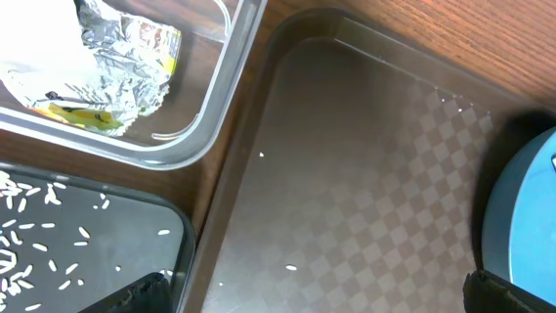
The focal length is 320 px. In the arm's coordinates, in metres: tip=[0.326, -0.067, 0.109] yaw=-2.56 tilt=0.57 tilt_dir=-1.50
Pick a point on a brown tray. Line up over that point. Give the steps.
Brown tray: pixel (381, 136)
Where the gripper would land: (259, 234)
Gap right in the image ≈ 0.086 m
Gap up in the image ≈ 0.068 m
Image right, in the arm's axes = (cos(yaw), sin(yaw)) = (cos(-2.56), sin(-2.56)) = (-0.836, -0.549)
Image up, in the arm's axes = (-sin(yaw), cos(yaw)) = (0.549, -0.836)
Move = gap right × image right + gap up × image up = 0.086 × (-0.836, -0.549) + 0.068 × (0.549, -0.836) = (-0.035, -0.104) m
Goal = tip + move = (0.326, -0.067) + (-0.035, -0.104) = (0.291, -0.171) m
Distance to move = √((-0.035)² + (-0.104)²) = 0.110 m
Lined up before the move (within 0.02 m)? 0.110 ≥ 0.02, so no
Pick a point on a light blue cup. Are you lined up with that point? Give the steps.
Light blue cup: pixel (539, 253)
Where the gripper would land: (259, 234)
Gap right in the image ≈ 0.236 m
Gap up in the image ≈ -0.025 m
Image right, in the arm's axes = (cos(yaw), sin(yaw)) = (cos(-2.56), sin(-2.56)) = (-0.836, -0.549)
Image up, in the arm's axes = (-sin(yaw), cos(yaw)) = (0.549, -0.836)
Move = gap right × image right + gap up × image up = 0.236 × (-0.836, -0.549) + (-0.025) × (0.549, -0.836) = (-0.211, -0.109) m
Goal = tip + move = (0.326, -0.067) + (-0.211, -0.109) = (0.115, -0.176) m
Distance to move = √((-0.211)² + (-0.109)²) = 0.237 m
Lined up (within 0.02 m)? 0.237 ≥ 0.02, so no
